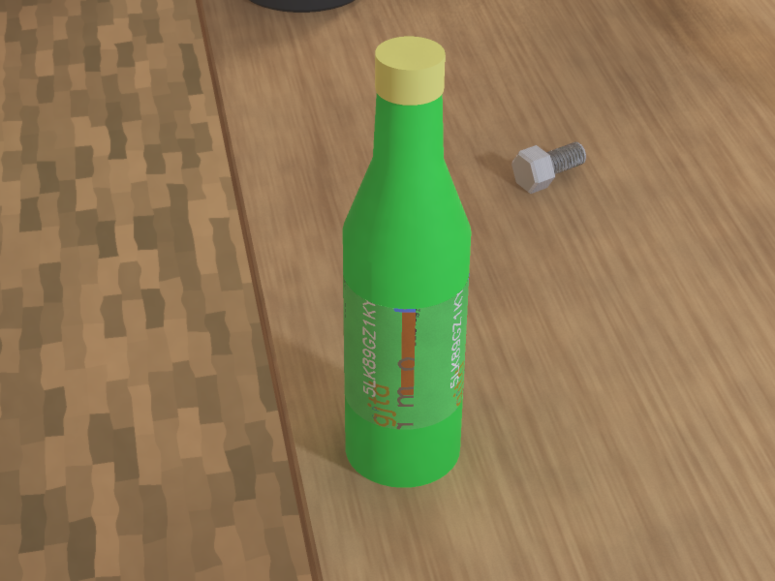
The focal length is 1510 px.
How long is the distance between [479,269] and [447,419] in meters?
0.182

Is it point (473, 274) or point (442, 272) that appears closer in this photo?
point (442, 272)

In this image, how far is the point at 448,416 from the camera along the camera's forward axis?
0.746m

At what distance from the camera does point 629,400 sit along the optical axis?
817mm

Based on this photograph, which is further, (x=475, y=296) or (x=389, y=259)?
(x=475, y=296)

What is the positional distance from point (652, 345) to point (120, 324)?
3.619 feet

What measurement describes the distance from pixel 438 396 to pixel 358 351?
0.046 meters

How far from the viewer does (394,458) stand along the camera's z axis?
29.57 inches

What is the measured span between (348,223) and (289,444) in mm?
157

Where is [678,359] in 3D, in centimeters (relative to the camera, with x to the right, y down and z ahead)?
(16.3, 3.9, 84.5)

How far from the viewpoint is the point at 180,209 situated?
6.719ft

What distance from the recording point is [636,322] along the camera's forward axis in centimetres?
87.1

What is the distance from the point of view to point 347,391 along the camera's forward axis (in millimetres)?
750

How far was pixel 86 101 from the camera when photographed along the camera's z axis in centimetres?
227.5

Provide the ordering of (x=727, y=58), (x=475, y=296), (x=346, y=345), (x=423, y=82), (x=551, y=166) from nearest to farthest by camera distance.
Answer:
1. (x=423, y=82)
2. (x=346, y=345)
3. (x=475, y=296)
4. (x=551, y=166)
5. (x=727, y=58)

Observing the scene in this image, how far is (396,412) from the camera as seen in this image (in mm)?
732

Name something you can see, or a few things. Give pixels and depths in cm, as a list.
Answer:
- bottle [405,282]: 68.4 cm

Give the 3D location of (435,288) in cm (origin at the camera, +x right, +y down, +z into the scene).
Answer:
(2.2, -0.1, 69.0)
